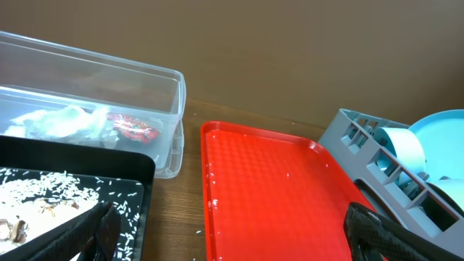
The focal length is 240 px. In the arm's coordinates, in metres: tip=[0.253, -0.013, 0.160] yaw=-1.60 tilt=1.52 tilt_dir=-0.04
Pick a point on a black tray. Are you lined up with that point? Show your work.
Black tray: pixel (27, 154)
Going straight down, the gripper lands: below the picture
Offset right in the picture ~ -0.211 m
Offset up in the picture ~ 0.163 m
Picture right, in the arm's axes = (cos(yaw), sin(yaw)) = (cos(-1.60), sin(-1.60)) = (-0.029, -1.000)
Picture up, in the arm's axes = (-sin(yaw), cos(yaw)) = (1.000, -0.029)
Move = offset right * picture right + offset up * picture up = -0.211 * (-0.029, -1.000) + 0.163 * (1.000, -0.029) = (0.169, 0.206) m
Target = tip + move = (0.253, -0.013) + (0.169, 0.206) = (0.422, 0.193) m
Length of the move = sqrt(0.169**2 + 0.206**2) = 0.266 m
Lined up (within 0.02 m)? 0.266 >= 0.02, so no
